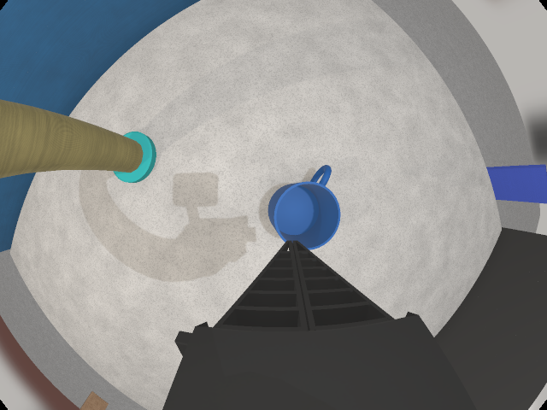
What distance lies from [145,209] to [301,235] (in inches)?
10.79

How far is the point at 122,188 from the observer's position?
31.1 centimetres

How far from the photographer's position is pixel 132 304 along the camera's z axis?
325 mm

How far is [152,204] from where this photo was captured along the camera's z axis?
0.320 m

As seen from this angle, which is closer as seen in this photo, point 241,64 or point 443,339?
point 241,64

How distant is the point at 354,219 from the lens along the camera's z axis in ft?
1.191

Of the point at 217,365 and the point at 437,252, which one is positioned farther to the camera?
the point at 437,252

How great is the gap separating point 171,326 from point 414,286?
0.554 m

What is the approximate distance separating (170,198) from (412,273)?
0.529 metres

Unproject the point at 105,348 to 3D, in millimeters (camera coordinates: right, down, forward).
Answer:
(-434, 372, 320)

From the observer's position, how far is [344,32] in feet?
1.101

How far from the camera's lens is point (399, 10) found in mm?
1164

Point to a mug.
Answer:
(306, 211)

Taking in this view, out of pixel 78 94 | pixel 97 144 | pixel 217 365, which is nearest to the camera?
pixel 217 365

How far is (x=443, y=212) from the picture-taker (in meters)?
0.393

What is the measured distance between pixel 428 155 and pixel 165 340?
71.2 centimetres

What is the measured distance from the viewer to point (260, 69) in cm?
32.4

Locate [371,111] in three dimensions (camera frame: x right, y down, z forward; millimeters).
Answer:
(194, -185, 353)
